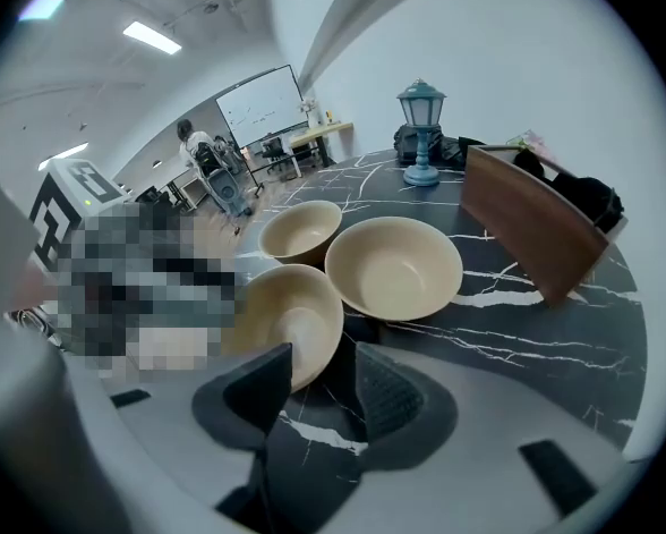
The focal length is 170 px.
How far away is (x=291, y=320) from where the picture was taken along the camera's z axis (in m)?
0.161

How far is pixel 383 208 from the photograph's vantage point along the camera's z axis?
0.275m

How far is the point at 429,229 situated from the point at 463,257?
2.78 inches

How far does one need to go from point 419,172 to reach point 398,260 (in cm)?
23.2

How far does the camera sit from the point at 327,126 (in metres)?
1.412

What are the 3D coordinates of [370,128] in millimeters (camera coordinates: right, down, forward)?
(288, -996, 1011)

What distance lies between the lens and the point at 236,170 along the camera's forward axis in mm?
3400

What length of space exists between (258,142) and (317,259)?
9.539ft

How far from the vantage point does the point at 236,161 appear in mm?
3238

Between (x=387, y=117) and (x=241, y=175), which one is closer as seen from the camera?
(x=387, y=117)

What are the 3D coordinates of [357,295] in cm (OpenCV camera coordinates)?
(2.4, 2.7, 16.3)

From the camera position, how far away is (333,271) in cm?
15.5

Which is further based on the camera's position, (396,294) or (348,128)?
(348,128)

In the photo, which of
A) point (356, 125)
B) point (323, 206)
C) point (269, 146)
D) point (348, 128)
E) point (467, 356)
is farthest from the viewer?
point (269, 146)

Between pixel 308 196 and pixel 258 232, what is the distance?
0.144m

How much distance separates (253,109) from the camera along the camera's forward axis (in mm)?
1697

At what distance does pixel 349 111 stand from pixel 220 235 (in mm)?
2081

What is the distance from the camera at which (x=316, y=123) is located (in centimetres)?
152.2

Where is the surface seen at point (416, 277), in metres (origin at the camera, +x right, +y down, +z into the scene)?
(0.084, 0.011, 0.163)

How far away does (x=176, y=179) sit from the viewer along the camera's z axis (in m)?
2.799

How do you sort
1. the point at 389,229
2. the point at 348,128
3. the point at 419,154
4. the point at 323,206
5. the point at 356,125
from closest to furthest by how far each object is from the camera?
the point at 389,229
the point at 323,206
the point at 419,154
the point at 356,125
the point at 348,128

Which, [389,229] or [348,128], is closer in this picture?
[389,229]

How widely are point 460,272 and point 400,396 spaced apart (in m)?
0.099
